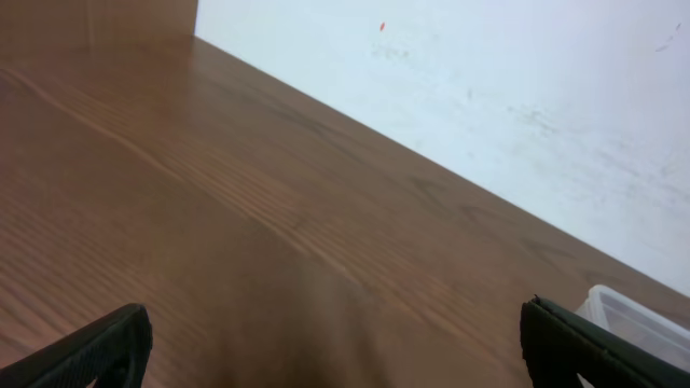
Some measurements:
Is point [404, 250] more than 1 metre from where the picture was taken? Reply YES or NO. NO.
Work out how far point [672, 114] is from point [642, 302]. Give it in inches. 11.0 inches or so.
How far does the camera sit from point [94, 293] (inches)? Roughly 10.2 inches from the viewpoint.
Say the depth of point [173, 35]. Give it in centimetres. Maybe 65.1 centimetres.
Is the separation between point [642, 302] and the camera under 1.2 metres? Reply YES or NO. YES.
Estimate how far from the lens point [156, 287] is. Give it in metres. About 0.281 metres from the camera.
